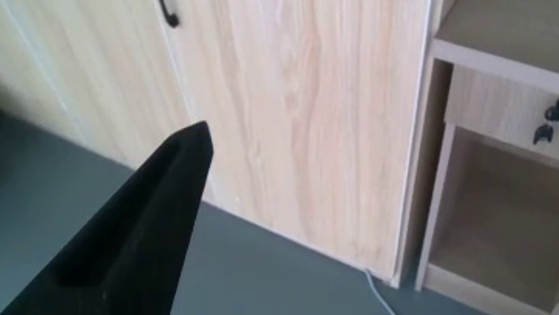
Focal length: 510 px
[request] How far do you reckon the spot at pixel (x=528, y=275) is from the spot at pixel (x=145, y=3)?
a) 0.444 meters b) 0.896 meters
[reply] b
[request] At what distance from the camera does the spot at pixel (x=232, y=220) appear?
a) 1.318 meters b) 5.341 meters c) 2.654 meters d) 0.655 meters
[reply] a
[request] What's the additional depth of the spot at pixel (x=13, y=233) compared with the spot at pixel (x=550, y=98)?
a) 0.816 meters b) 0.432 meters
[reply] a
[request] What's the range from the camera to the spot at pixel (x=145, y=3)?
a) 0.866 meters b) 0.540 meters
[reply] a
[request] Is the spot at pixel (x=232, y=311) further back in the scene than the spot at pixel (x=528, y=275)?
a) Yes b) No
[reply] a
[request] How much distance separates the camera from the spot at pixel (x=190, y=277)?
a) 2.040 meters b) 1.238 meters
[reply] b
